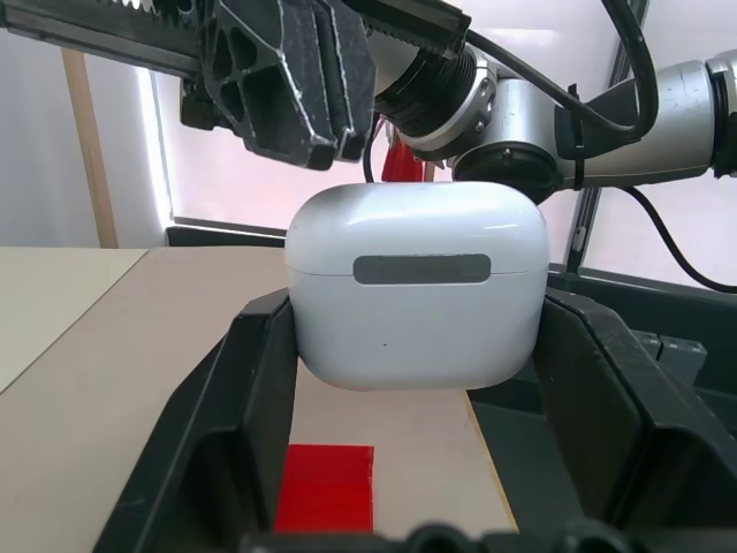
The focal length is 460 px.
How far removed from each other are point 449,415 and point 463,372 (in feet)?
0.920

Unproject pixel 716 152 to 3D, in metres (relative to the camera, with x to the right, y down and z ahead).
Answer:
(0.205, -0.075, 0.264)

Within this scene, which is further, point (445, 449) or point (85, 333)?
point (85, 333)

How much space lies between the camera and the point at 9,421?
0.350 meters

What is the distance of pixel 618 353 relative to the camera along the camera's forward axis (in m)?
0.069

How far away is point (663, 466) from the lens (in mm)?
62

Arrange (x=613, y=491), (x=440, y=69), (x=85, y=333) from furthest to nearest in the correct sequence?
(x=85, y=333) > (x=440, y=69) > (x=613, y=491)

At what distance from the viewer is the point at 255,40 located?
0.072 m

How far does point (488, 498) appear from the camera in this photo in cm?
28.5

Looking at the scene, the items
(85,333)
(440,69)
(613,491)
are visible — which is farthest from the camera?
(85,333)

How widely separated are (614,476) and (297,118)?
0.240ft

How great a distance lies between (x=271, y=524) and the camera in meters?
0.071

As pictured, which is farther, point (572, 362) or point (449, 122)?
point (449, 122)

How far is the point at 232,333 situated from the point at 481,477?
0.270 meters

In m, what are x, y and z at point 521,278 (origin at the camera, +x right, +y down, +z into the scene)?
(0.028, 0.000, 0.084)

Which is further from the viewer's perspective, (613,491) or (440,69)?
(440,69)

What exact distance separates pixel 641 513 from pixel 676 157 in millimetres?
274

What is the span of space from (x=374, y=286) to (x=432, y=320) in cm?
1.3

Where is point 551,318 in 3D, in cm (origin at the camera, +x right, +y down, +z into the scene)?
(3.6, 0.8, 9.0)

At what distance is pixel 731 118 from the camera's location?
251mm

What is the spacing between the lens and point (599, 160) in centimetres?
27.7

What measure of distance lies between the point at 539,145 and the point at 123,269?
0.565 metres

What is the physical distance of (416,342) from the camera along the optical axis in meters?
0.089
